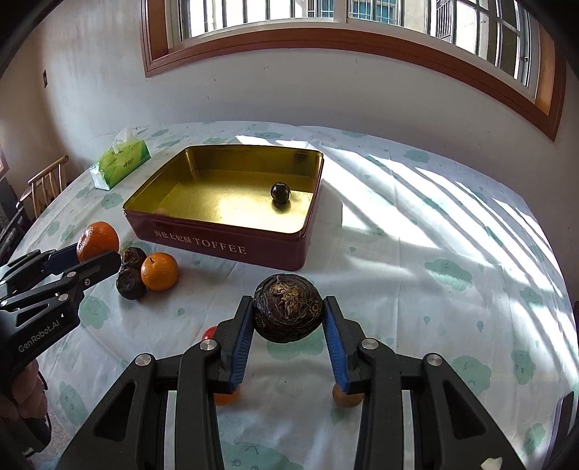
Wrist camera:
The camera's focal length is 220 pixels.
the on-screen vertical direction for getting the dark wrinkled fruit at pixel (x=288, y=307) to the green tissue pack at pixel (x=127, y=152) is up
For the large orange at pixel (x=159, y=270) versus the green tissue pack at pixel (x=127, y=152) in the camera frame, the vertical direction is down.
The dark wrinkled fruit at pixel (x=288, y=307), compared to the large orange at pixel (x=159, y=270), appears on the right side in the image.
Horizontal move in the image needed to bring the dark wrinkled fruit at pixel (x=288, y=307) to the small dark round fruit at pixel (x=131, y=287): left.
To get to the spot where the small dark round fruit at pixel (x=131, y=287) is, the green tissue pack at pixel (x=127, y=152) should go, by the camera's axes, 194 mm to the right, 251 mm down and 181 mm back.
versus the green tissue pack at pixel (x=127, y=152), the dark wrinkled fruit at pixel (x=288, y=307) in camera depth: closer
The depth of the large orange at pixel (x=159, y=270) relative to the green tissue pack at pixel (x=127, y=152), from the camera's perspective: closer.
